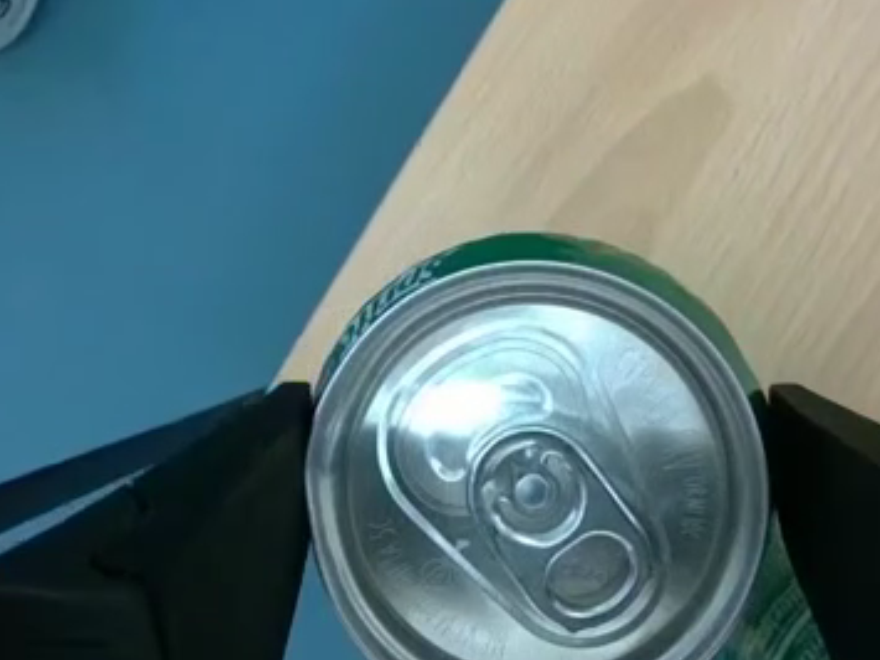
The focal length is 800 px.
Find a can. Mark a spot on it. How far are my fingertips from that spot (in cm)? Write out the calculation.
Where the fingertips would meet: pixel (542, 419), depth ≈ 11.0 cm
Can: pixel (541, 477), depth ≈ 9.2 cm
Ahead = object depth - fingertip depth = 9.2 - 11.0 = -1.8 cm
Right of the fingertips ≈ -0.2 cm
Down from the fingertips ≈ 0.4 cm
Total distance = √(ahead² + right² + down²) = √((-1.8)² + (-0.2)² + 0.4²) = 1.9 cm
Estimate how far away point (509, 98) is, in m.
0.221
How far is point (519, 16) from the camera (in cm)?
22.1
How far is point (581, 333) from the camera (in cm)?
9.3
